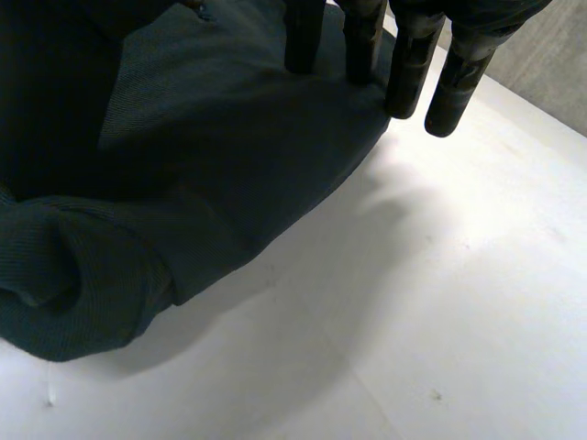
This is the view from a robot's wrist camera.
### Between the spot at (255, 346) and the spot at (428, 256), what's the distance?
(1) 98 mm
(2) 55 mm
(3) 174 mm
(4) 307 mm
1

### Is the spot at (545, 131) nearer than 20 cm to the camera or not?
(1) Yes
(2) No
2

